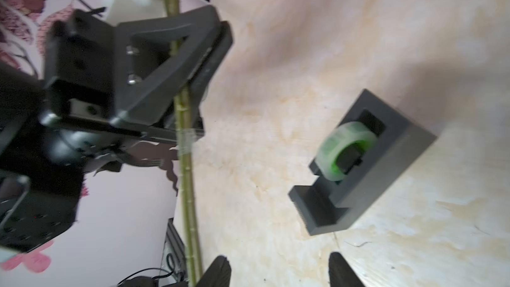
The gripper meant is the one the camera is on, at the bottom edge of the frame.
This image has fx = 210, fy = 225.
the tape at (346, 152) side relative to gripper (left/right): Right.
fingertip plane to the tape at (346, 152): 75 mm.
